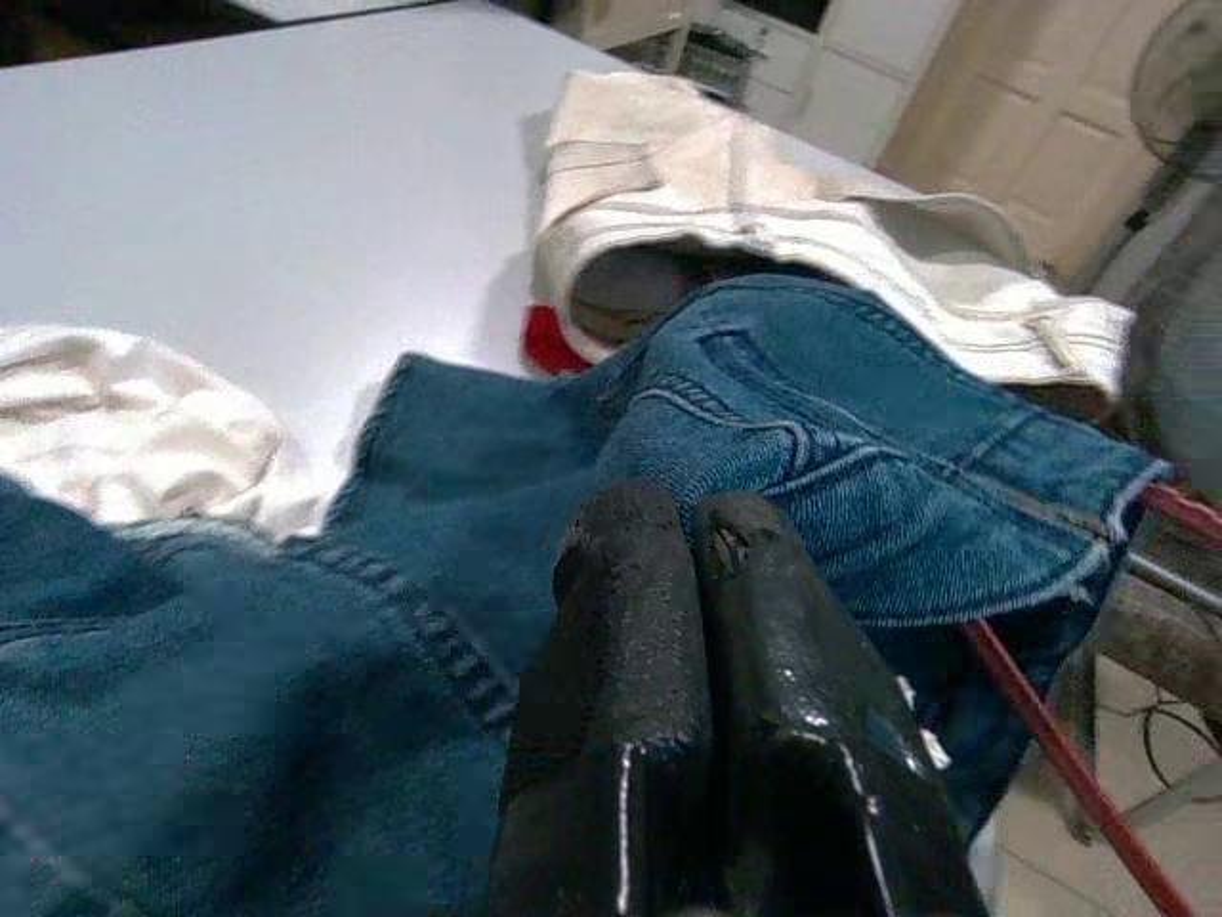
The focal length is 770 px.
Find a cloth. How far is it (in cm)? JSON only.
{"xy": [652, 163], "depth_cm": 49.8}
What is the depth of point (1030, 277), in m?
0.483
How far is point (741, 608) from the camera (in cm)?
6.9
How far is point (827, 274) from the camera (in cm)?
38.2
